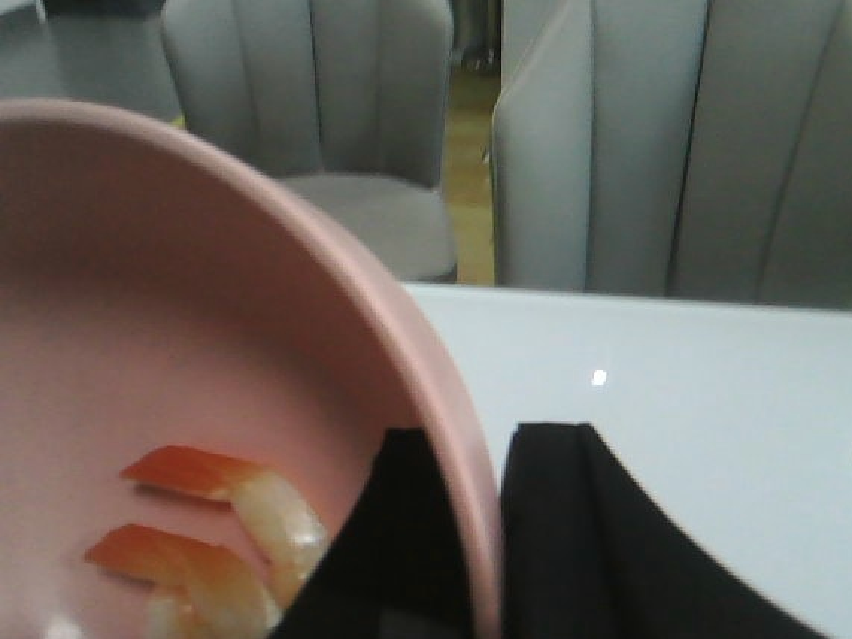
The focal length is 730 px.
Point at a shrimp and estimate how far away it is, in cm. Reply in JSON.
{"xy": [211, 608], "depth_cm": 14.3}
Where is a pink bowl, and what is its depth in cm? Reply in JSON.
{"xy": [184, 305], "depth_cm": 14.4}
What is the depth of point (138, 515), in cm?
15.1
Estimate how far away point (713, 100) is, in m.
0.922
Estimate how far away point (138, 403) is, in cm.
15.1
